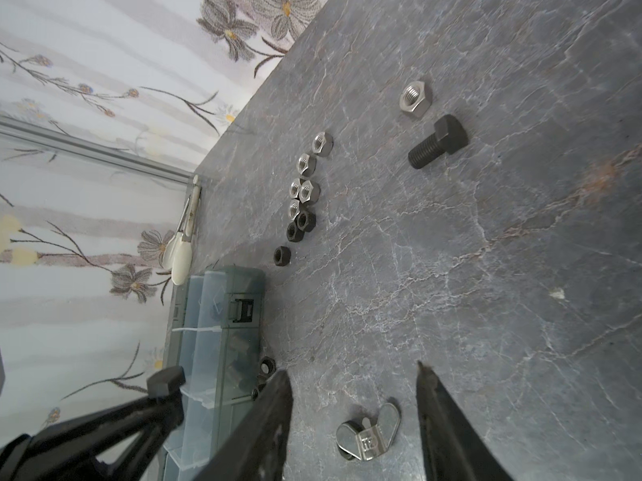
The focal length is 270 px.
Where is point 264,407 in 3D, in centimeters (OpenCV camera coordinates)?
(-1.5, 4.4, 8.1)

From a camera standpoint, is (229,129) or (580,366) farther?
(229,129)

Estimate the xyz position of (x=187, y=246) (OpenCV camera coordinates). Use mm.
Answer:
(-304, 11, 675)

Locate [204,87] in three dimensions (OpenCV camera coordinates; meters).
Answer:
(-0.234, -0.294, 0.576)

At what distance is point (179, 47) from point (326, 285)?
1.625ft

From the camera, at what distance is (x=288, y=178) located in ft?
1.232

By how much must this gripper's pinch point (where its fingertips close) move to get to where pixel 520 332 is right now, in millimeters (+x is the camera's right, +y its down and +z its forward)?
(101, 1, 46)

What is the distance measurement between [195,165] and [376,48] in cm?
70.5

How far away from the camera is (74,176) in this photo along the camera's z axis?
0.737m

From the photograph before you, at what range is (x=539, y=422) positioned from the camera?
130 millimetres

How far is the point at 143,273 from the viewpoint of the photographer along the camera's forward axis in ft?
2.566

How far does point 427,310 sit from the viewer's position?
188 mm

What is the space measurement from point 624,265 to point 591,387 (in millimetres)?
57

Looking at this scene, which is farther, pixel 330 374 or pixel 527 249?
pixel 330 374

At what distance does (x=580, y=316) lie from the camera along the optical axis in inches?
4.82

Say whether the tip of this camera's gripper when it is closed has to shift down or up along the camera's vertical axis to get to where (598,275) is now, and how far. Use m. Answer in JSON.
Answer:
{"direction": "up", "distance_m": 0.031}

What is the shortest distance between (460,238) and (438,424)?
0.439ft

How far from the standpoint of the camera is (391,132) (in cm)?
24.0

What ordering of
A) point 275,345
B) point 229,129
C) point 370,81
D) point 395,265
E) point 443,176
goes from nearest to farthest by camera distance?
point 443,176
point 395,265
point 370,81
point 275,345
point 229,129

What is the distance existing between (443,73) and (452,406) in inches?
8.79

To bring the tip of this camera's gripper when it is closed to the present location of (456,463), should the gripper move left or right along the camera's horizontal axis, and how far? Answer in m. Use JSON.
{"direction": "right", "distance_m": 0.019}

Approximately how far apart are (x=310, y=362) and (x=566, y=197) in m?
0.246

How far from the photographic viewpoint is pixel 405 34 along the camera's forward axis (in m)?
0.244

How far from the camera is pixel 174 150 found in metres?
0.772

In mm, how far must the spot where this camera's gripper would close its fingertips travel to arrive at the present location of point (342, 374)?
162

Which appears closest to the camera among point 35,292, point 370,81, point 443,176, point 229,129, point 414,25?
point 443,176
